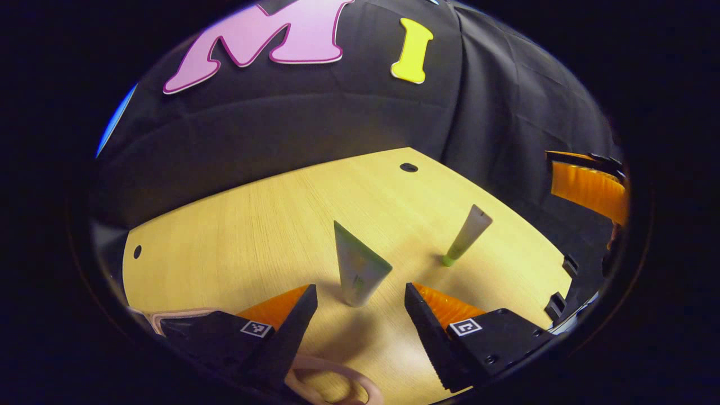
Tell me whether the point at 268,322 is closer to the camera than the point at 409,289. Yes
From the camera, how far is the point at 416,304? 106 millimetres
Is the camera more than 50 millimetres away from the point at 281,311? Yes
